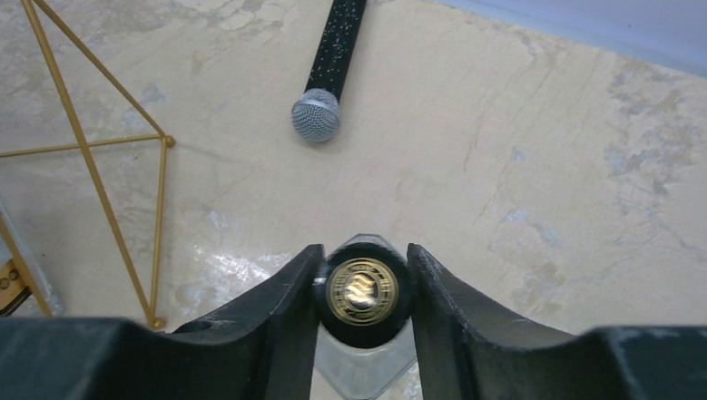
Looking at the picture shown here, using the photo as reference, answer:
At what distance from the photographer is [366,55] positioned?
18.60 inches

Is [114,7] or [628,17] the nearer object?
[628,17]

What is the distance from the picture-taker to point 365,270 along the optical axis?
0.111 meters

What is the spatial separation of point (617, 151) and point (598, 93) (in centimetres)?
7.6

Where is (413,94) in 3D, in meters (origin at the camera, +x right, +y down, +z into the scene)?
(0.069, -0.121, 0.453)

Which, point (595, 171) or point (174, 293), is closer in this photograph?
point (174, 293)

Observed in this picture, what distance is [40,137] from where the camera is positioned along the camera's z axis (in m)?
0.443

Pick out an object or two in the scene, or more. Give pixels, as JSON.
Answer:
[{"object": "small clear bottle", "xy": [363, 382]}]

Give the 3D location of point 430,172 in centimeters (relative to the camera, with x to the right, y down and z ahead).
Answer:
(8.3, -2.9, 42.0)

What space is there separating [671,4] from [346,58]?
0.376 meters

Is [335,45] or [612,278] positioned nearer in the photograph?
[612,278]

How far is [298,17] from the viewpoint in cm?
49.3

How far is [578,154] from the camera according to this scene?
42.4 centimetres

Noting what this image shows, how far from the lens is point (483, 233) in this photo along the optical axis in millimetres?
396

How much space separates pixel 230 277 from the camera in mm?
387

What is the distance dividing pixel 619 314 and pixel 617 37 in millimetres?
341

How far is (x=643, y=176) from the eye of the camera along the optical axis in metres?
0.414

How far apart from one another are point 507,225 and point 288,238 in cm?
22.4
